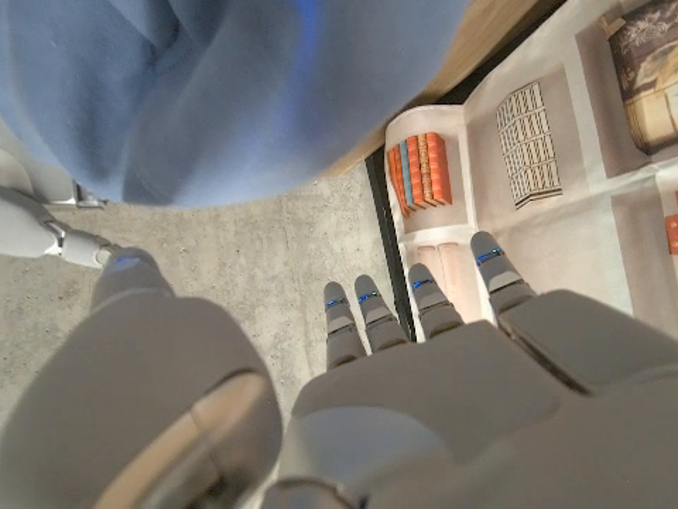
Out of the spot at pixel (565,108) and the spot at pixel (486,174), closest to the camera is the spot at pixel (565,108).
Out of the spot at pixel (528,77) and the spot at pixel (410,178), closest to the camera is the spot at pixel (528,77).
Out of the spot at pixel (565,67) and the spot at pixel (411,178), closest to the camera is the spot at pixel (565,67).
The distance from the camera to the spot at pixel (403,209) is 548 mm.
